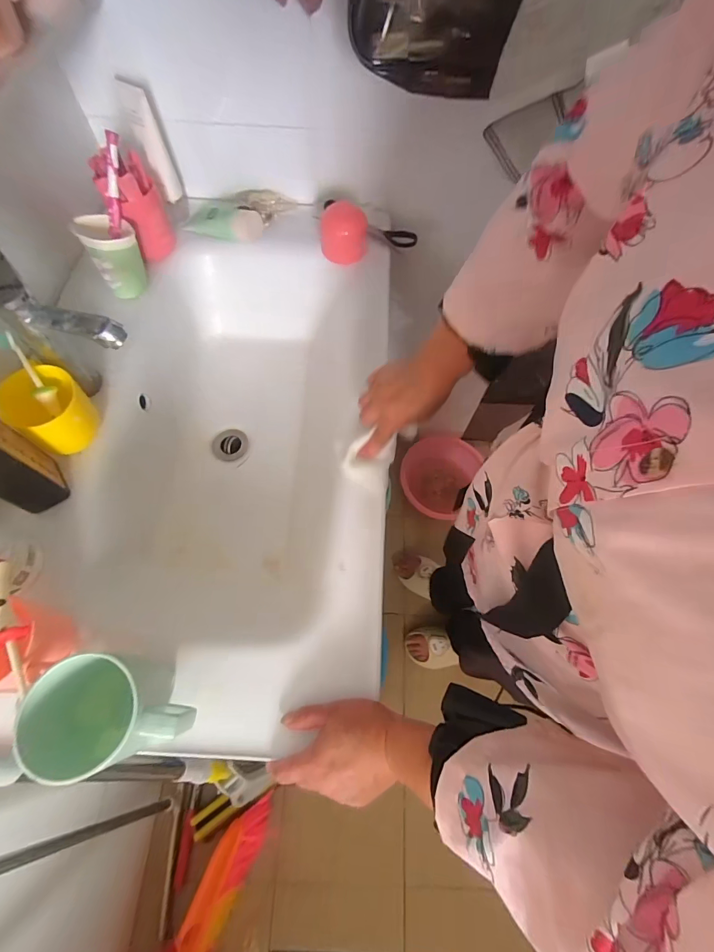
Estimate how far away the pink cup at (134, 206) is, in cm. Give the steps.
Edges: (102, 148), (167, 258)
Real size: about 18.7 cm
Size in the image = sqrt((167 - 102)^2 + (258 - 148)^2) = 128 px
Focal length: about 390 px
Depth = focal length * real size / size in the image = 390 * 18.7 / 128 = 57.0 cm
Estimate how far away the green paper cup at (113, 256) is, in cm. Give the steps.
Edges: (83, 215), (139, 297)
Real size: about 14.3 cm
Size in the image = sqrt((139 - 83)^2 + (297 - 215)^2) = 99 px
Depth = focal length * real size / size in the image = 390 * 14.3 / 99 = 56.3 cm
